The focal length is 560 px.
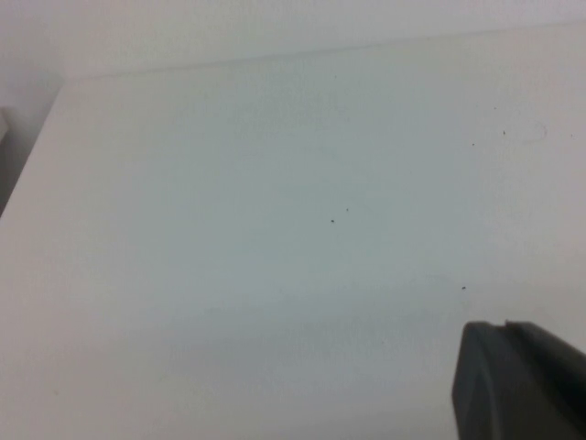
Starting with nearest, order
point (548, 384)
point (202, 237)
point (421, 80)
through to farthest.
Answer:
point (548, 384) → point (202, 237) → point (421, 80)

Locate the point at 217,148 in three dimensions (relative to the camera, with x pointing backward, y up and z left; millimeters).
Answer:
(-462, 63, 64)

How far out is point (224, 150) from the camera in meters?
0.458

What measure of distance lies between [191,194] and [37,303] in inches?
5.06

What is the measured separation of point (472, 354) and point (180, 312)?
0.796 feet

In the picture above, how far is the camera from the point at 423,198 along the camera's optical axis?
38.3 cm

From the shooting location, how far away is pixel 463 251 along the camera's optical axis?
13.35 inches

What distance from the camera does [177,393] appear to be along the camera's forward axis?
283mm

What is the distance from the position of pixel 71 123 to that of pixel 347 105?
0.257 meters

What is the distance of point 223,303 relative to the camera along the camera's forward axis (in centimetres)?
32.7

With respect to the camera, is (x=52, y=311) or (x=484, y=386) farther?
(x=52, y=311)

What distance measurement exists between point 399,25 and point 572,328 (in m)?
0.392

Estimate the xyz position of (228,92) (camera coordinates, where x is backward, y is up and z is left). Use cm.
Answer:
(-54.0, 12.9, 6.5)

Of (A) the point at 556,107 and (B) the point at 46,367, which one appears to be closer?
(B) the point at 46,367

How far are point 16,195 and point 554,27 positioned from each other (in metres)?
0.530

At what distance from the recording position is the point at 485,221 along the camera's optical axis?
0.358m

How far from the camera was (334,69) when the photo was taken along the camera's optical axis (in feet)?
1.822

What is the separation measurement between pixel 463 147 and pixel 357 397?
0.764ft

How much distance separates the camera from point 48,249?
0.382 m

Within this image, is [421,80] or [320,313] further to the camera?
[421,80]

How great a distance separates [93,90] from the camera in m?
0.576

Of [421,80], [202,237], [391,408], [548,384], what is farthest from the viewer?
[421,80]

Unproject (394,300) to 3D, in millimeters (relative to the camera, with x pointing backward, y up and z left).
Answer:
(-316, -42, -56)
